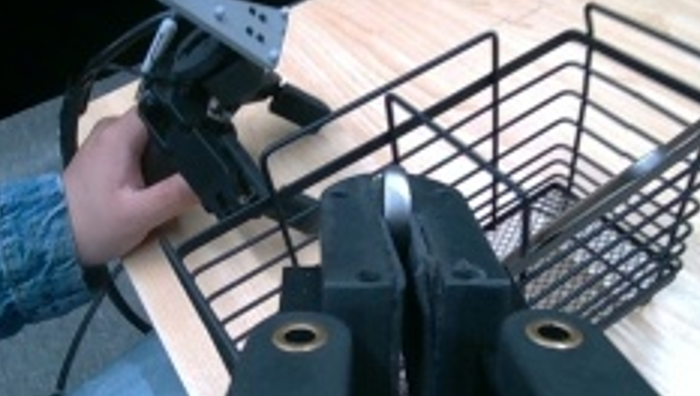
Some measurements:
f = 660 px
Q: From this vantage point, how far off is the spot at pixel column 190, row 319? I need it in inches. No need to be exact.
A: 14 in
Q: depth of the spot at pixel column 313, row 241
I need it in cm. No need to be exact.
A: 36 cm
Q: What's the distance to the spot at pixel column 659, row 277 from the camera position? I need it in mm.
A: 310 mm
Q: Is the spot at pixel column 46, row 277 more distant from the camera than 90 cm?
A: no
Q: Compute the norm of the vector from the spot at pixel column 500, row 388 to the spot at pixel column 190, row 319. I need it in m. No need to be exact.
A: 0.32 m
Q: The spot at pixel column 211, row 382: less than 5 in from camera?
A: no
